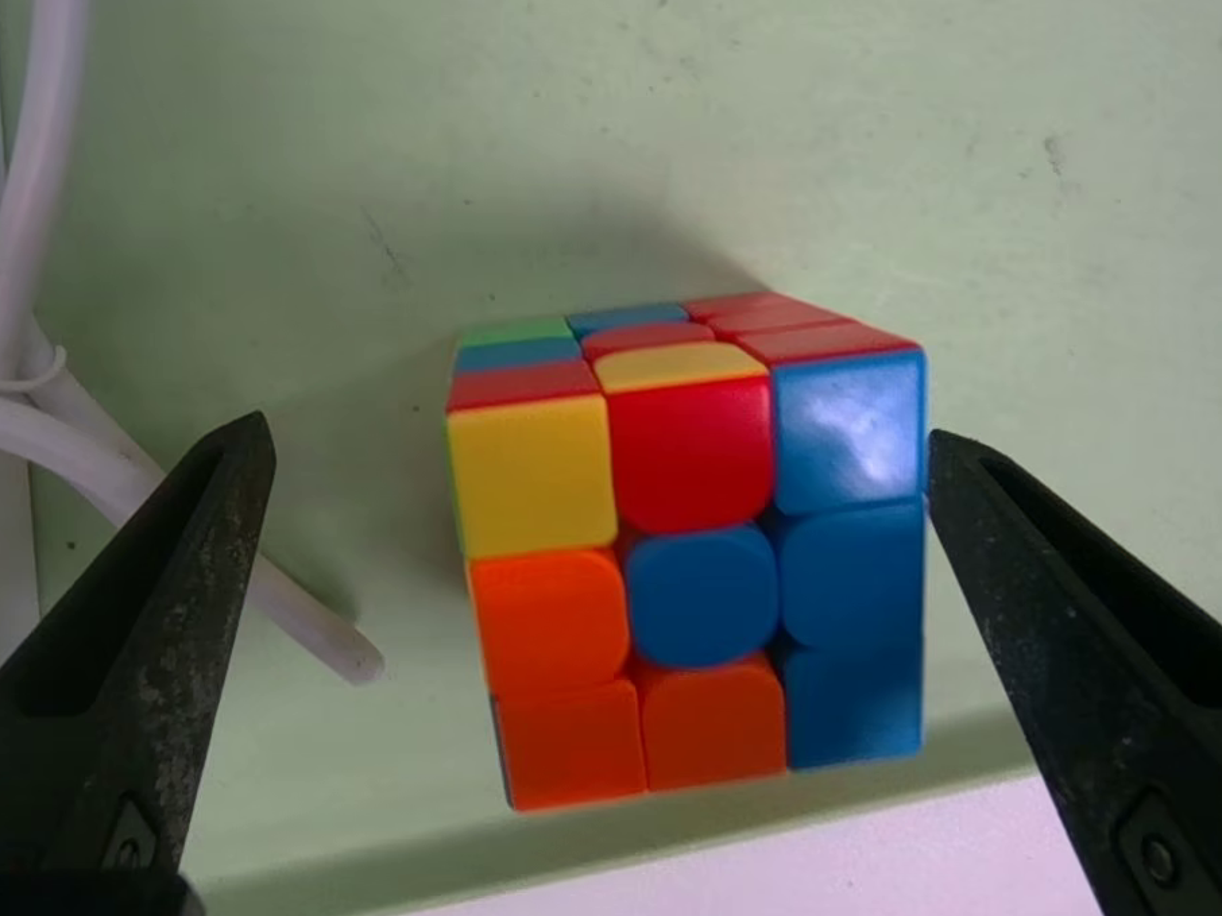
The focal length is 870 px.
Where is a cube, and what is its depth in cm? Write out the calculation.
Position in the image: (689, 556)
Endpoints: (467, 572), (923, 517)
Size in the image = √((923 - 467)² + (572 - 517)²) = 459 px
True size ≈ 5.5 cm
Depth = focal length · true size / size in the image = 870 · 5.5 / 459 = 10.4 cm
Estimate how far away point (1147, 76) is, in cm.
14.1
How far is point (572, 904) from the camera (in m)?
0.192
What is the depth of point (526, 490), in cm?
9.9
